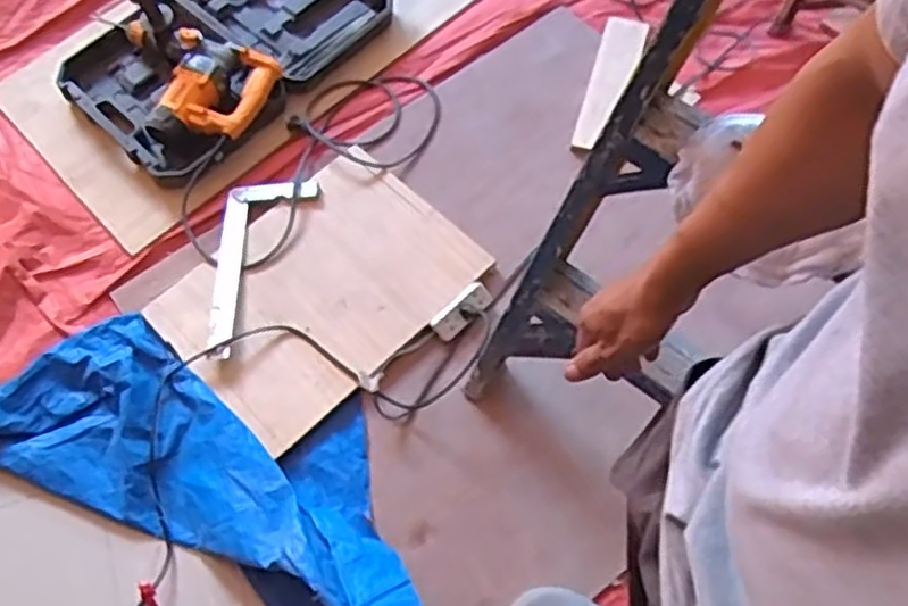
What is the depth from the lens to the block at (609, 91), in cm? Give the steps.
Edge pixels: (628, 18), (588, 151)
Physical size across the line of sight ≈ 26.9 cm
Apparent size = √((628 - 588)² + (151 - 18)²) = 139 px
Focal length ≈ 830 px
Distance = focal length × physical size / apparent size = 830 × 26.9 / 139 = 160.6 cm
